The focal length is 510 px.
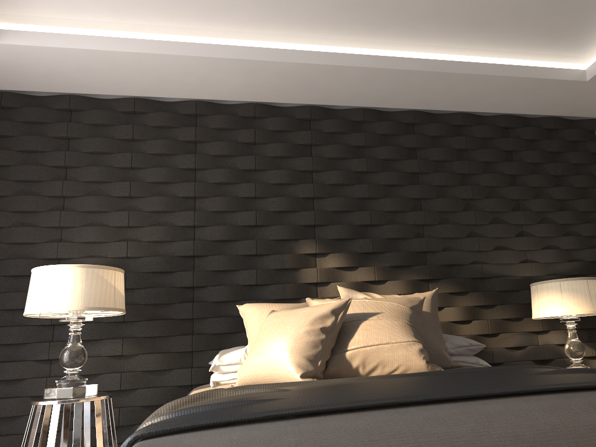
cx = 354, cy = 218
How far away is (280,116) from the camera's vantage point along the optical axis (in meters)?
3.70

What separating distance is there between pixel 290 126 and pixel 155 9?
1149 millimetres

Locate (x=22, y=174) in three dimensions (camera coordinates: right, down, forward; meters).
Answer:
(-2.07, -0.28, 3.20)

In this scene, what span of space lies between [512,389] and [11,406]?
2798 mm

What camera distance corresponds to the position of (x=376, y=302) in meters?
2.58

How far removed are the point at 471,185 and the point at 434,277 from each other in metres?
0.80

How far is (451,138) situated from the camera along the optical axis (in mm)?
3944

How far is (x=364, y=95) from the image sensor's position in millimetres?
3660

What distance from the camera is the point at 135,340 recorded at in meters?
3.11

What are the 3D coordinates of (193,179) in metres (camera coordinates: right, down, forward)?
(-1.09, -0.26, 3.46)

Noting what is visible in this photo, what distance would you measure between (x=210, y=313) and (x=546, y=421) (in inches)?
93.1

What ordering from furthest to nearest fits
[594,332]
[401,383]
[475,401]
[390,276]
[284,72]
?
[594,332] → [390,276] → [284,72] → [401,383] → [475,401]

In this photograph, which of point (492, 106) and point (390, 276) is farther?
point (492, 106)

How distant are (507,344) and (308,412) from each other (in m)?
2.55

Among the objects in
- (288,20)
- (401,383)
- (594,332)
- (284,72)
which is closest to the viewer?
(401,383)

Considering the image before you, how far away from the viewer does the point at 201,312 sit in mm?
3225

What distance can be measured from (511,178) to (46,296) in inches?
125

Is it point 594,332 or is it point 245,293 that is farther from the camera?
point 594,332

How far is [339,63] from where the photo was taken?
3249mm

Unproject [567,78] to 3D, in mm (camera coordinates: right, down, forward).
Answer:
(1502, -984, 3609)

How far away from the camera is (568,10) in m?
3.13

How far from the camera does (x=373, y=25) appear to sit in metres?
3.16

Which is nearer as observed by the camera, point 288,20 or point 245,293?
point 288,20
